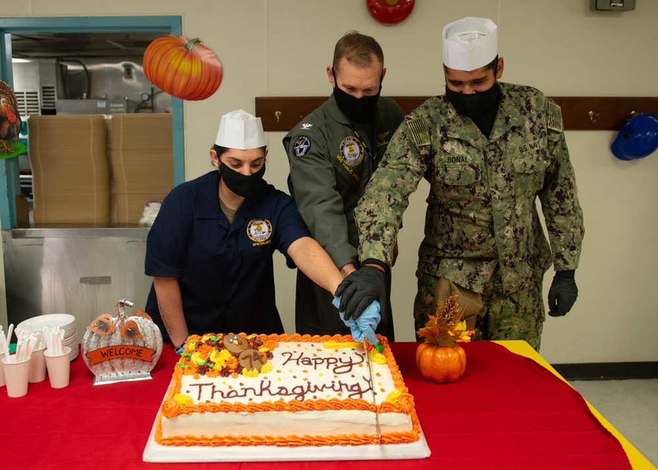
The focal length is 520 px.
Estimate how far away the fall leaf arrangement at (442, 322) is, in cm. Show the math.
Endpoints: (416, 333), (462, 312)
Real size ≈ 15.3 cm
Apparent size = √((462 − 416)² + (333 − 312)²) = 51 px
Depth = focal length × real size / apparent size = 520 × 15.3 / 51 = 156.0 cm
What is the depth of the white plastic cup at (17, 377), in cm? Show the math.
Endpoints: (15, 362), (15, 397)
Real size ≈ 9.6 cm
Apparent size = 397 − 362 = 35 px
Depth = focal length × real size / apparent size = 520 × 9.6 / 35 = 142.6 cm
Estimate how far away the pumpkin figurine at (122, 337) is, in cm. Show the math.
Endpoints: (122, 299), (122, 381)
Real size ≈ 23.9 cm
Apparent size = 381 − 299 = 82 px
Depth = focal length × real size / apparent size = 520 × 23.9 / 82 = 151.6 cm
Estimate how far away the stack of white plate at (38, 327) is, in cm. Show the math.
Endpoints: (16, 329), (76, 329)
Real size ≈ 19.4 cm
Apparent size = 76 − 16 = 60 px
Depth = focal length × real size / apparent size = 520 × 19.4 / 60 = 168.1 cm
